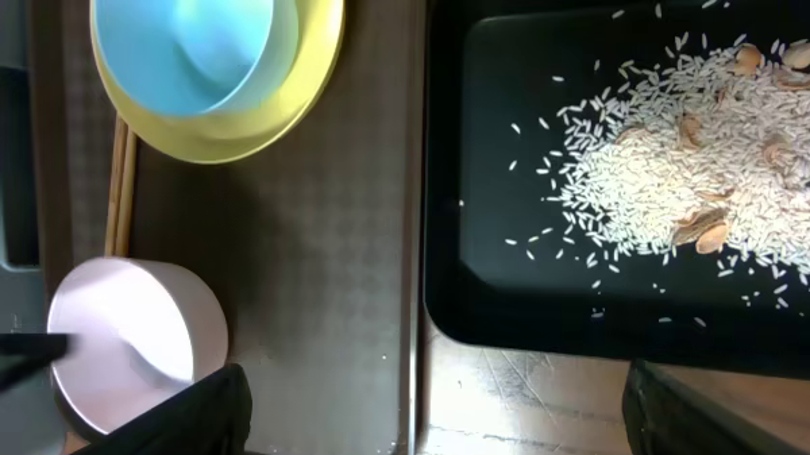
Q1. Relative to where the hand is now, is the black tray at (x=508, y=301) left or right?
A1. Right, no doubt.

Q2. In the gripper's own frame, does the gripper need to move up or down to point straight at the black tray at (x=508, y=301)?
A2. It's down in the gripper's frame.

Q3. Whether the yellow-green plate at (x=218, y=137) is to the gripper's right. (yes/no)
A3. no

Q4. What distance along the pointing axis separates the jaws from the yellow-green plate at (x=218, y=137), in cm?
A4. Roughly 22.2 cm.

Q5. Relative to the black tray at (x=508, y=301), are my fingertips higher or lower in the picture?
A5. In the picture, the fingertips appear lower than the black tray at (x=508, y=301).

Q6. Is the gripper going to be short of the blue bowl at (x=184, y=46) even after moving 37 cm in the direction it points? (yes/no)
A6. no

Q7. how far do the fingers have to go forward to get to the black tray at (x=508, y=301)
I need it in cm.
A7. Still 14.7 cm.

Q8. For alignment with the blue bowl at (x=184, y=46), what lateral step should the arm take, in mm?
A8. About 166 mm left, I think.

